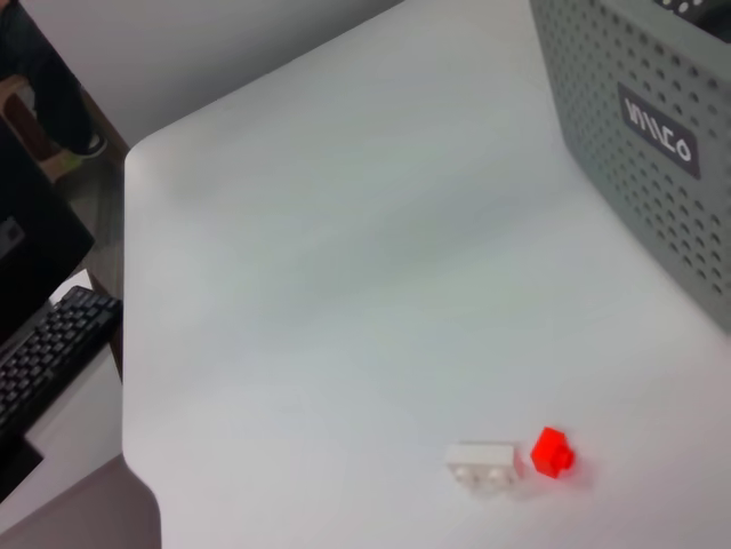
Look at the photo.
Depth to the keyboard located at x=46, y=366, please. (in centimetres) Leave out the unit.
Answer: 81.2
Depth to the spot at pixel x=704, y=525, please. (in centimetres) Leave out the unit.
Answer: 27.1
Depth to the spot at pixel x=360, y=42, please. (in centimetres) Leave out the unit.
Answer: 65.7
